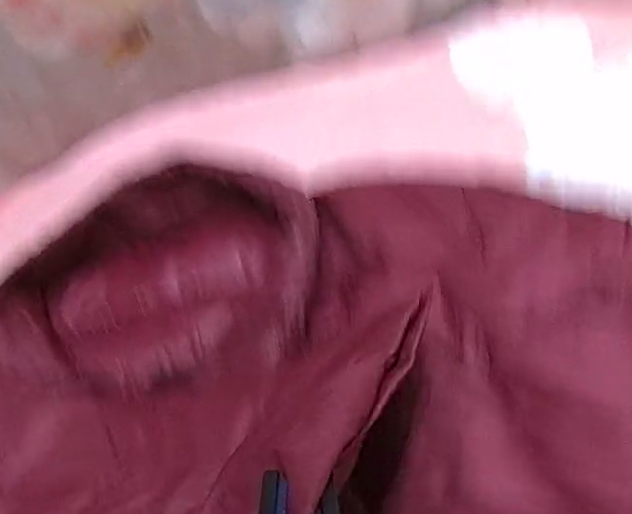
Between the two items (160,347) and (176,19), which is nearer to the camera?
(160,347)

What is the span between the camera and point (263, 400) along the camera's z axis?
253mm

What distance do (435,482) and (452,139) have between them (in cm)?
24.1

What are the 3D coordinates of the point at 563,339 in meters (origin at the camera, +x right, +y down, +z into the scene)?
(0.088, 0.027, 0.199)

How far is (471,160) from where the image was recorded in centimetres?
34.3

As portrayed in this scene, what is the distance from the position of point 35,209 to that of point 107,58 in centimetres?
14.7

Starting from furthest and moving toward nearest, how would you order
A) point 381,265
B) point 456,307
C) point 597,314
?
1. point 381,265
2. point 456,307
3. point 597,314

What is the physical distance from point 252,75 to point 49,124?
0.185 m

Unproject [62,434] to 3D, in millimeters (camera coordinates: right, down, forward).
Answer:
(-130, 88, 277)

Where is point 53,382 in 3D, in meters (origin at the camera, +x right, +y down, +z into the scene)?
(-0.148, 0.067, 0.307)

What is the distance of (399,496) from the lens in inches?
7.13

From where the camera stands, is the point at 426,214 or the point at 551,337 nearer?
the point at 551,337

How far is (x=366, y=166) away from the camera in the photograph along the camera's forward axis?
0.364 m

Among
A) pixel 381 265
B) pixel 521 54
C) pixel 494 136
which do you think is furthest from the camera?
pixel 521 54

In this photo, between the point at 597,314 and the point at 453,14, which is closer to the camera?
the point at 597,314

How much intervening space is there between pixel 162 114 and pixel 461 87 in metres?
0.252

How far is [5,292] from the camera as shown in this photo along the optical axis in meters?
0.354

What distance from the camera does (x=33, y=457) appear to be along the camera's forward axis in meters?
0.269

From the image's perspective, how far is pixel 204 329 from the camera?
0.297m

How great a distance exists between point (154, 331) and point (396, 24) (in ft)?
1.038

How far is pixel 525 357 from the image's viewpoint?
20.1cm

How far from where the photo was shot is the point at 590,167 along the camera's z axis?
1.004ft

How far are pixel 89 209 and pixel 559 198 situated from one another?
0.265 m
